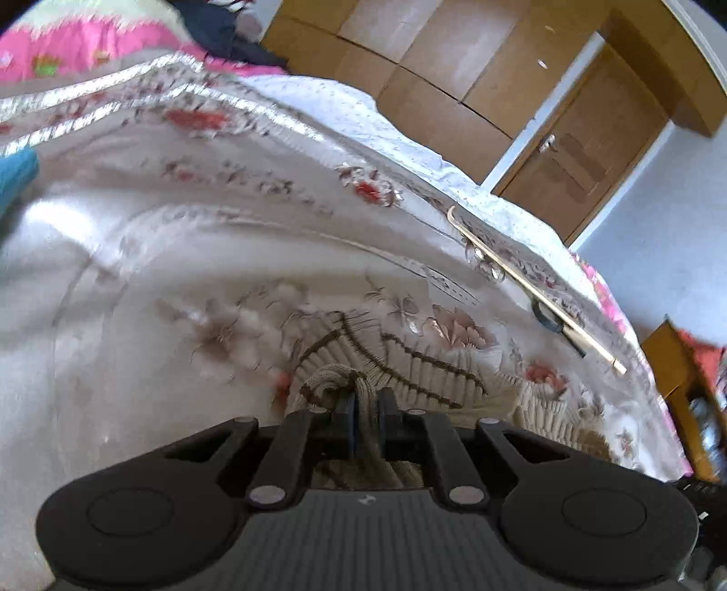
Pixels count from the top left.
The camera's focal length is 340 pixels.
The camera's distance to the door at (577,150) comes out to 214 cm.
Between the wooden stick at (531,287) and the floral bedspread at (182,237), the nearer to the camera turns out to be the floral bedspread.
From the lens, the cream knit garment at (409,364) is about 22 cm away.
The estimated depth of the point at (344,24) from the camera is 144 cm.
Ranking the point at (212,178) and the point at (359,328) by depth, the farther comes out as the point at (212,178).
